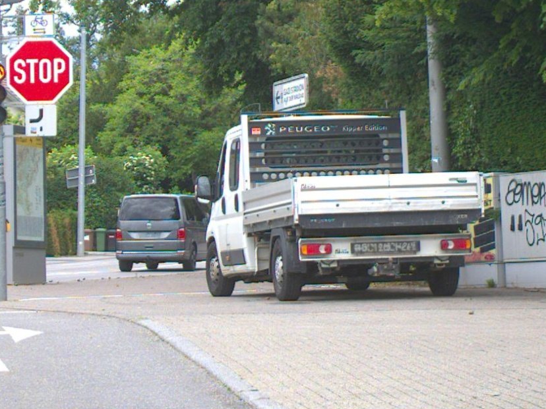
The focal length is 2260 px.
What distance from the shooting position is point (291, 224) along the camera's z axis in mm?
25611

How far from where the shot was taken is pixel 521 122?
92.3ft

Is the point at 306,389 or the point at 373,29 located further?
the point at 373,29

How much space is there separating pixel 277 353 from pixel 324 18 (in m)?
22.0

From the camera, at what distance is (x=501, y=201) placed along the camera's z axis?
24627 millimetres

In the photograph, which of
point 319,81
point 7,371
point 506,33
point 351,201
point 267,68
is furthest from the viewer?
point 267,68

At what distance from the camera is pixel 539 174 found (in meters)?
27.7

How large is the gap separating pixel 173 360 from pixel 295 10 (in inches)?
839

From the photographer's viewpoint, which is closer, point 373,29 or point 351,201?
point 351,201

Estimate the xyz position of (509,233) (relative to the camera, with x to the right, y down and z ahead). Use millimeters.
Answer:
(2920, 355, 28178)

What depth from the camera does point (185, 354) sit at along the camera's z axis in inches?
642

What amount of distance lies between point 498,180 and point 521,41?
363cm

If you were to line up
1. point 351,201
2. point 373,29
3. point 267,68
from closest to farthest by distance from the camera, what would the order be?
point 351,201 < point 373,29 < point 267,68

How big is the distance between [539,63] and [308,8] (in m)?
9.22

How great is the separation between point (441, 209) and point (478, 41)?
5252 millimetres

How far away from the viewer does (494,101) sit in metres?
28.6

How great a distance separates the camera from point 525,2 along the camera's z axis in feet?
84.8

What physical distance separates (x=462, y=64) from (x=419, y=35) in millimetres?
814

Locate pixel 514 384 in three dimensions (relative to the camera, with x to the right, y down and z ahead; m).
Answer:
(1.46, 1.08, 13.76)

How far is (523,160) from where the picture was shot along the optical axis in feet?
92.8

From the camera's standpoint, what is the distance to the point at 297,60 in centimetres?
3620

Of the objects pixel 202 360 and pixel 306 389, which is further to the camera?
pixel 202 360

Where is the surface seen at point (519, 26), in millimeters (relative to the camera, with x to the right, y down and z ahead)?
(2945, -2121, 27138)
